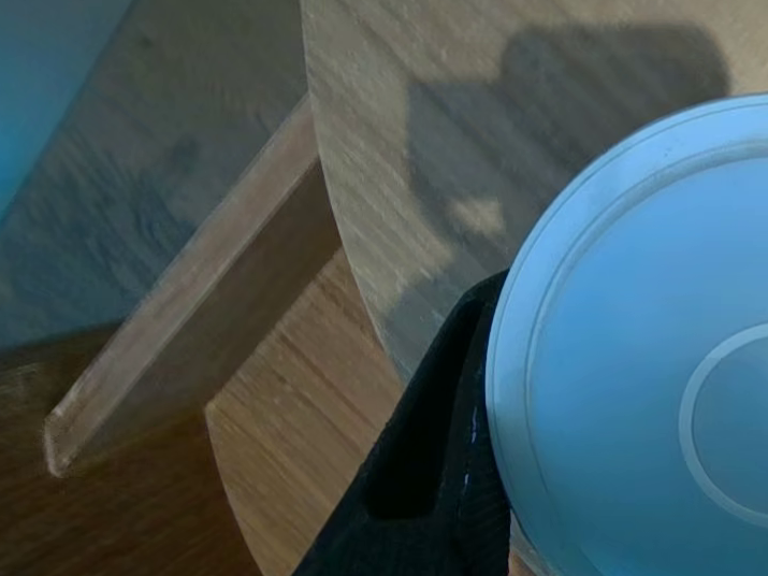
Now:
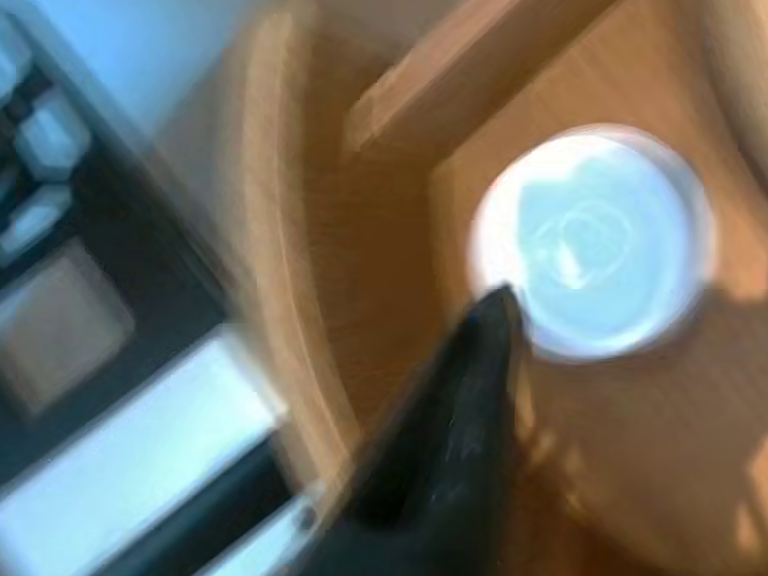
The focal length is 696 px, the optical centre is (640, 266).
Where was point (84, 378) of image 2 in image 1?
out of view
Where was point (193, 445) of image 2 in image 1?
out of view
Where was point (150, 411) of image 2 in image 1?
out of view
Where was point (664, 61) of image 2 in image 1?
hidden
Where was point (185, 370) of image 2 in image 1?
out of view
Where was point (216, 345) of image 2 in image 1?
out of view
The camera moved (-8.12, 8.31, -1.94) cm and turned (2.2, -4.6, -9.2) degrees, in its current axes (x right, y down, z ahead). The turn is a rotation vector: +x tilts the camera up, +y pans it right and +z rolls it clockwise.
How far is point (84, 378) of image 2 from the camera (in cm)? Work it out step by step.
Same point in image 1: out of view, so can't triangulate
Estimated depth ≈ 30.2 cm
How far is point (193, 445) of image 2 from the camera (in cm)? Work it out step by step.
Same point in image 1: out of view, so can't triangulate
Estimated depth ≈ 29.6 cm
